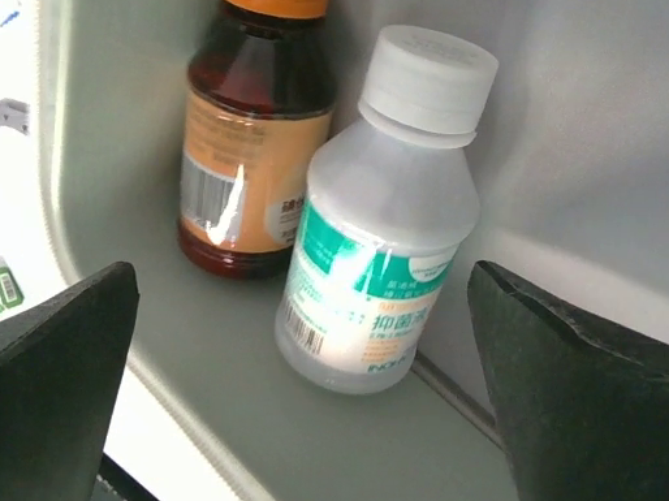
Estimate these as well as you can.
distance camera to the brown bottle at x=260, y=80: 148 millimeters
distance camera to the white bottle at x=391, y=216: 133 millimeters
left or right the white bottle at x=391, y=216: right
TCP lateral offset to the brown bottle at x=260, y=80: left: 11 millimeters
